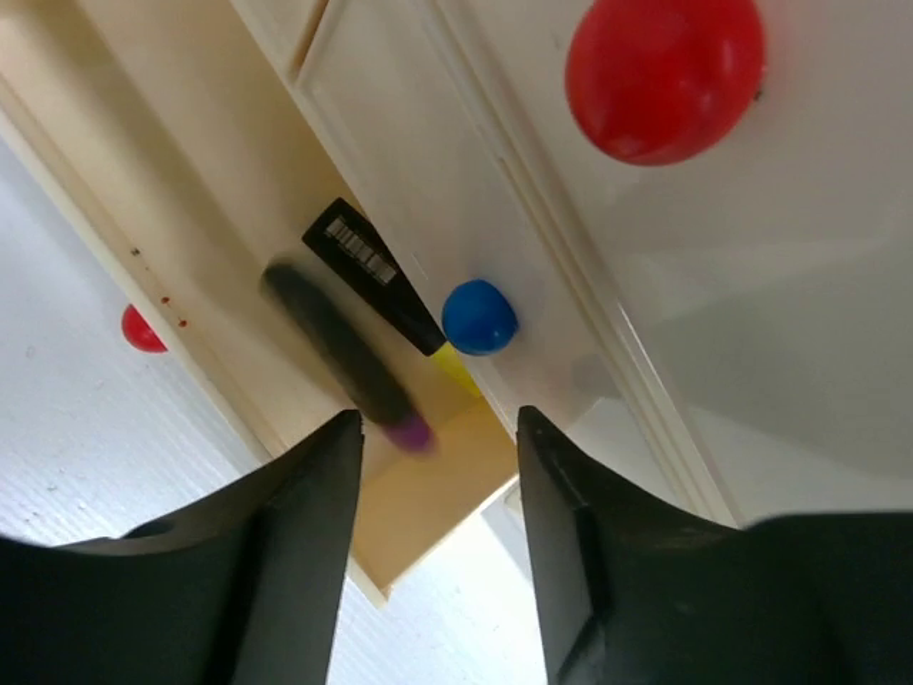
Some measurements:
Input: What is the distance that the fingertips are from the red knob located at (665,72)?
Output: 10.9 cm
Input: Work out how far left or right the blue knob located at (478,316) is from the claw.
Output: right: 1.0 cm
Input: What's the z-distance of the blue knob located at (478,316) from the camera?
Output: 13.5 cm
